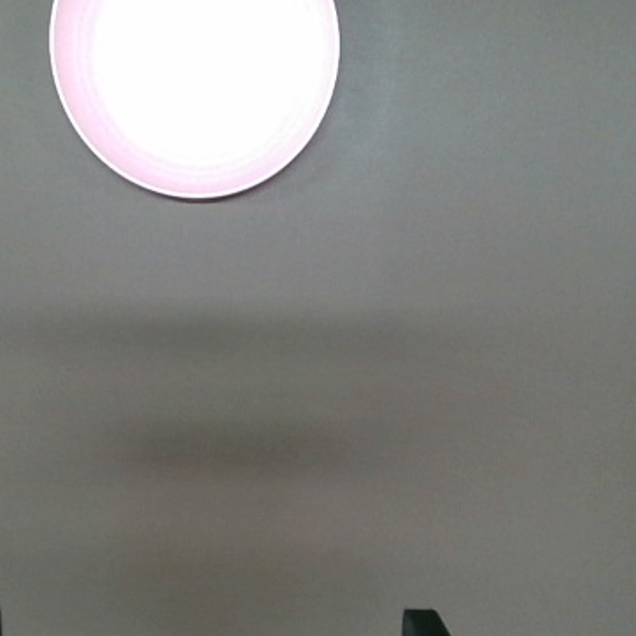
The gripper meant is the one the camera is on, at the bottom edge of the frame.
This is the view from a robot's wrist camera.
Input: Sideways move to line up with the round pale pink plastic plate at column 197, row 42, please.
Output: left by 0.026 m
